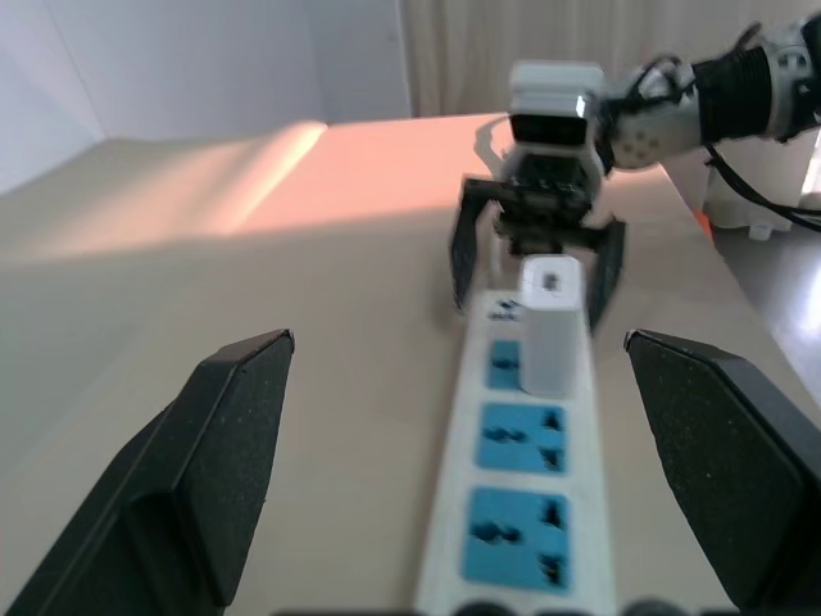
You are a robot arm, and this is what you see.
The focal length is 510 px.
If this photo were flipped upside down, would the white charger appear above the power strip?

no

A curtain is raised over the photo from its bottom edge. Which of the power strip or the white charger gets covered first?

the power strip

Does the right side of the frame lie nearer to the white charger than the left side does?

yes

